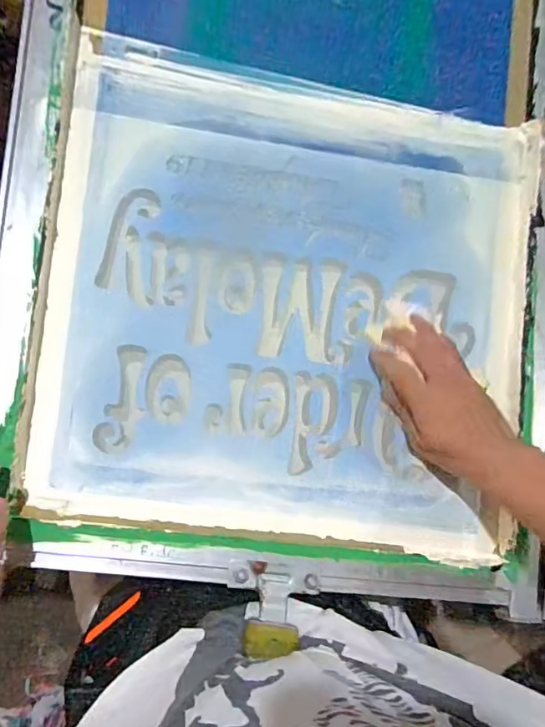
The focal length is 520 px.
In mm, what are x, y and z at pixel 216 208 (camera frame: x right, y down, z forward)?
(-58, -142, 556)

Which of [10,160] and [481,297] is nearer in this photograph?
[10,160]

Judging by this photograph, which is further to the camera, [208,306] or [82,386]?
[208,306]

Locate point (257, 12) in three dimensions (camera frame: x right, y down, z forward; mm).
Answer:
(-19, -358, 646)

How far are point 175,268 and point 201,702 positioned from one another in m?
0.390

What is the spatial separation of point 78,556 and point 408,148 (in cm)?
52.1

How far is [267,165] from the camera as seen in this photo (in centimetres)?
57.1

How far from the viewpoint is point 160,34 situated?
60.9 cm

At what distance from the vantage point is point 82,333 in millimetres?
483

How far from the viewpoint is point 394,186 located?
597 mm

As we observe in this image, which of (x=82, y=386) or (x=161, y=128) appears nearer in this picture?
(x=82, y=386)

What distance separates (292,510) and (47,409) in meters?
0.244

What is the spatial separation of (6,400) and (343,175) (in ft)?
1.306

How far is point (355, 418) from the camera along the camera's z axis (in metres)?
0.531

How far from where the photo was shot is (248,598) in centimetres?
43.2

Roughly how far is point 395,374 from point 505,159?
0.906ft

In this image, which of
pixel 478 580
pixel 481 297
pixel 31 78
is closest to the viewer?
pixel 478 580

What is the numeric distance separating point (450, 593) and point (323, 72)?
574 mm

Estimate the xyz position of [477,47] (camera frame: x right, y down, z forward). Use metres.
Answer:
(0.219, -0.323, 0.655)

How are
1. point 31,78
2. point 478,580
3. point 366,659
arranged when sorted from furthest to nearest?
1. point 31,78
2. point 478,580
3. point 366,659

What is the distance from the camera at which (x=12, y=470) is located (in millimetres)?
424

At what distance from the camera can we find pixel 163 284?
52.5 cm

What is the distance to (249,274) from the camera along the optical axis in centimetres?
54.5
